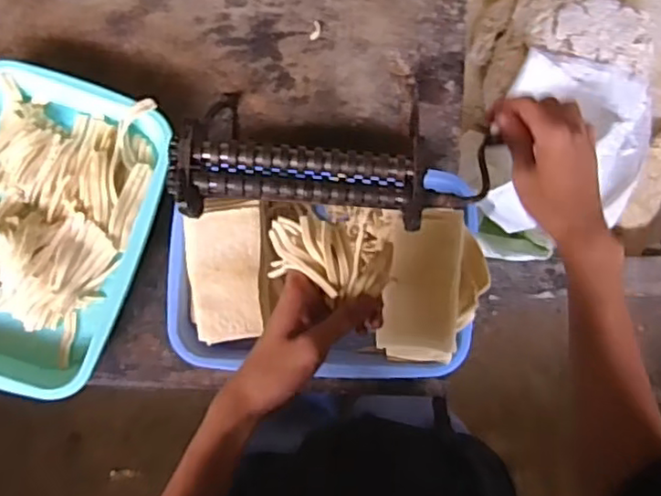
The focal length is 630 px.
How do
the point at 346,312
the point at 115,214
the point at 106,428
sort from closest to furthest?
the point at 346,312
the point at 115,214
the point at 106,428

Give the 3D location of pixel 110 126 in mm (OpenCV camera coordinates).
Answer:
(-231, -130, 712)

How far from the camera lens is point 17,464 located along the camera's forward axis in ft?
5.221

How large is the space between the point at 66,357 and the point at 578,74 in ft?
3.758

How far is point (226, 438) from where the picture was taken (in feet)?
1.532

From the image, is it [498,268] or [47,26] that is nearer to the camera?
[47,26]

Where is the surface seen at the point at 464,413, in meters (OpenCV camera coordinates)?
(0.326, 0.399, 1.479)

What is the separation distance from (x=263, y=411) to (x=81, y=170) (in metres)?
0.371

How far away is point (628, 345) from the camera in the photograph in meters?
0.464

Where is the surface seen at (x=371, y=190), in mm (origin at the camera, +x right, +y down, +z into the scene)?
(40, -53, 580)

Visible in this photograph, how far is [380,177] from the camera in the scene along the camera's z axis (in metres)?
0.580

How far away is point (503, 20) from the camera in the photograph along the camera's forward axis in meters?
1.445

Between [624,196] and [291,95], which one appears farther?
[624,196]

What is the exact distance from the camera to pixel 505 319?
1.452 m

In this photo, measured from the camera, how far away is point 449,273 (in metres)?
0.604

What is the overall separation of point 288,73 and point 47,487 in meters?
1.343

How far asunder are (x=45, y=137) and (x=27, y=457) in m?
1.153

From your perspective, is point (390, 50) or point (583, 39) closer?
point (390, 50)

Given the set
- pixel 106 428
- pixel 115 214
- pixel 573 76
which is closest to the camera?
pixel 115 214

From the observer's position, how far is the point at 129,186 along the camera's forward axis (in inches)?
27.39

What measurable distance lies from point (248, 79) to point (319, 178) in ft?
0.668

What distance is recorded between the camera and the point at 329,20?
28.38 inches

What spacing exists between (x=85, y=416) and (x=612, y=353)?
4.633ft
